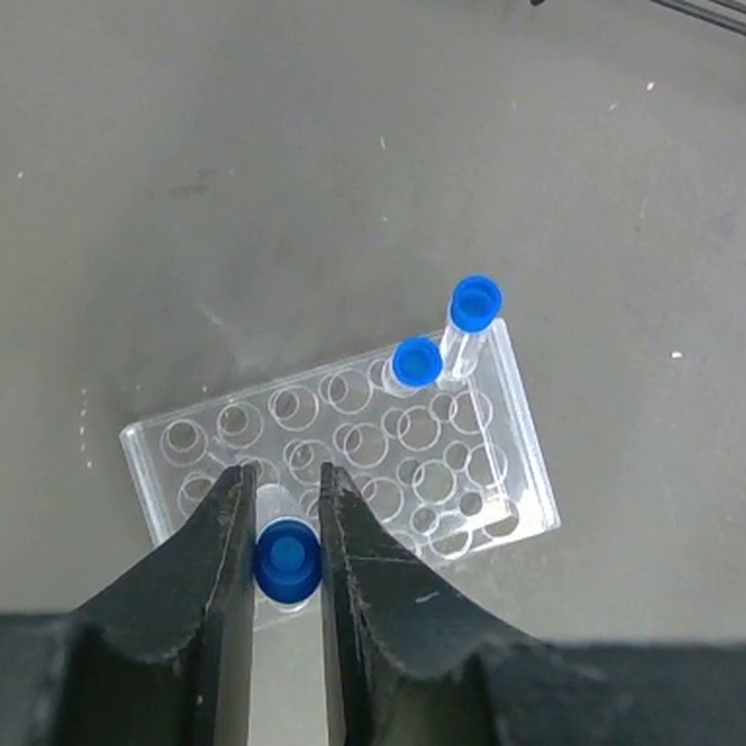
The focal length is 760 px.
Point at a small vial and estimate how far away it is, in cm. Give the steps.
Location: (414, 368)
Opposite edges: (399, 345), (421, 388)
Span in the image = sqrt((421 - 399)**2 + (388 - 345)**2) = 48 px
Real span ~ 1.3 cm
Depth = focal length * real span / span in the image = 760 * 1.3 / 48 = 20.6 cm
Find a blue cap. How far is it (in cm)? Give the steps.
Location: (478, 296)
Opposite edges: (475, 276), (475, 331)
Span in the image = 331 - 276 = 55 px
Real span ~ 1.4 cm
Depth = focal length * real span / span in the image = 760 * 1.4 / 55 = 19.3 cm
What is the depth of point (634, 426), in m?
0.298
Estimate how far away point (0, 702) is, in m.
0.032
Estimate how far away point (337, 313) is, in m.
0.281
